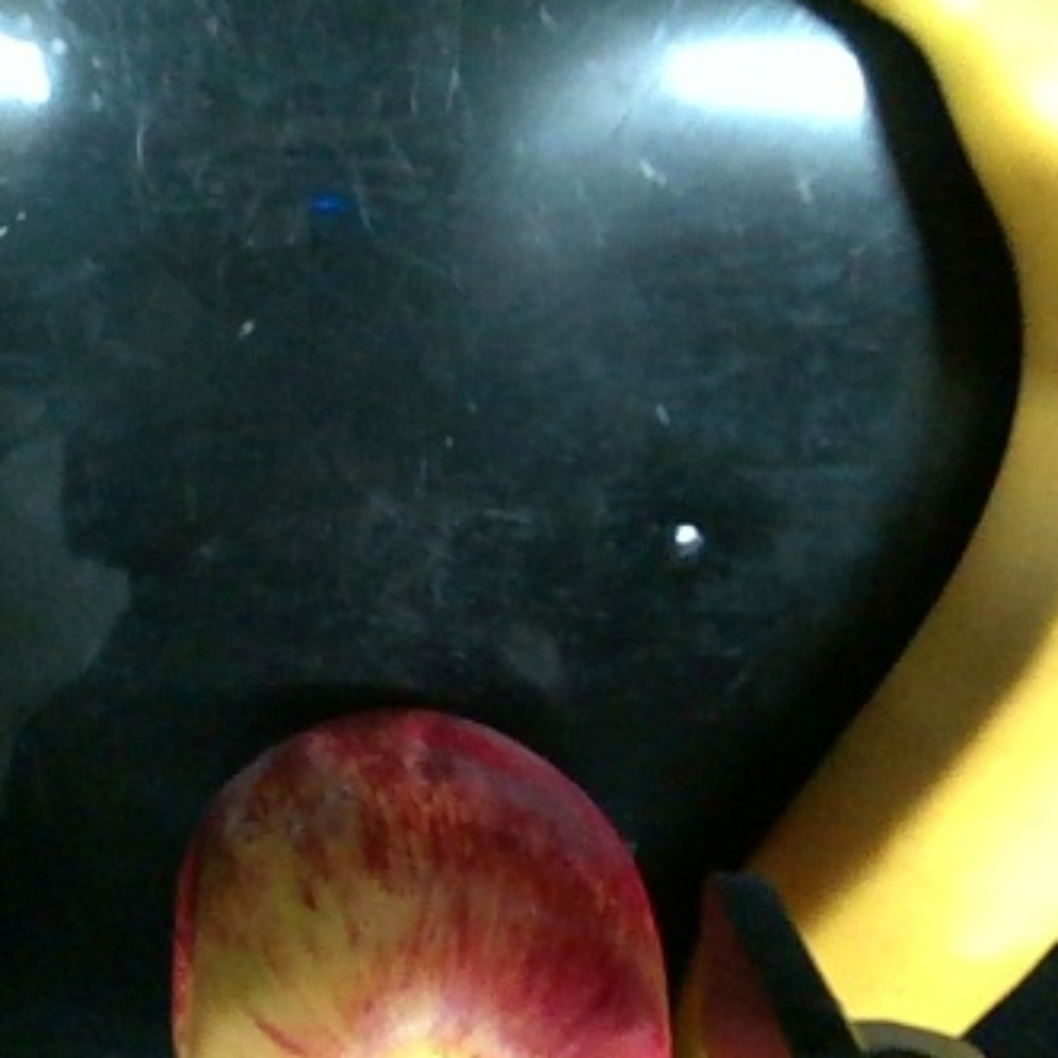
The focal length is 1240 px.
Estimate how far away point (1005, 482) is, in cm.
18.6
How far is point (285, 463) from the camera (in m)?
0.192
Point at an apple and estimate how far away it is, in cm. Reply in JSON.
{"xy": [412, 973], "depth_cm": 14.2}
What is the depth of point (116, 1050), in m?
0.217
